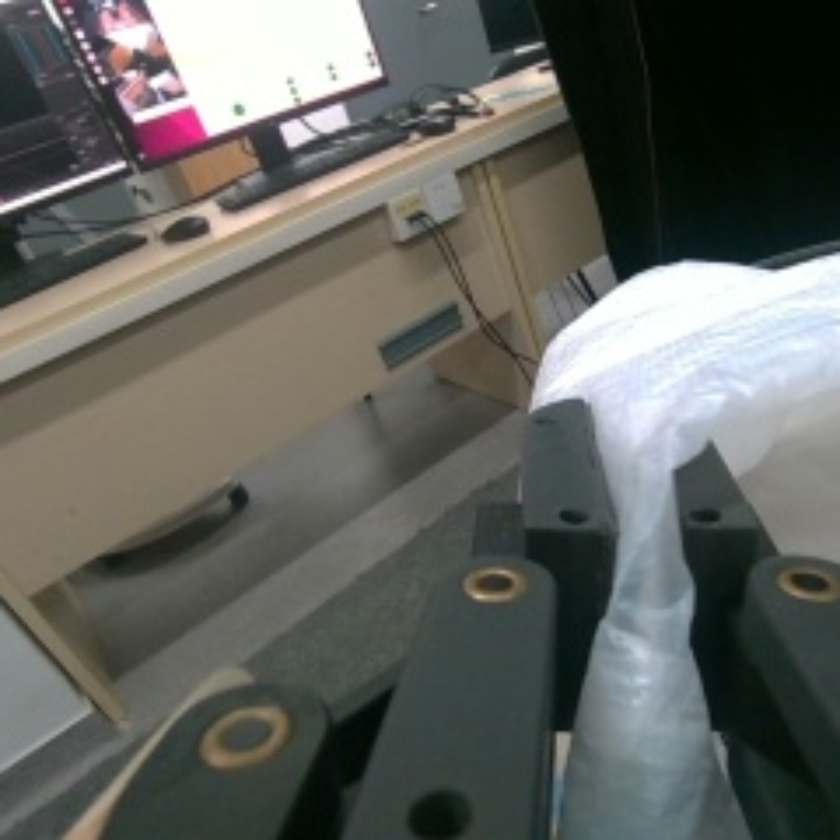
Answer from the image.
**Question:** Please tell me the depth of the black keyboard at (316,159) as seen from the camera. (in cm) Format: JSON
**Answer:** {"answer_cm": 168.9}

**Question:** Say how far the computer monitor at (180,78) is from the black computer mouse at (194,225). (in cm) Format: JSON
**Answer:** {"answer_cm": 36.2}

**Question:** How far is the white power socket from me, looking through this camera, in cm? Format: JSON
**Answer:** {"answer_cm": 157.5}

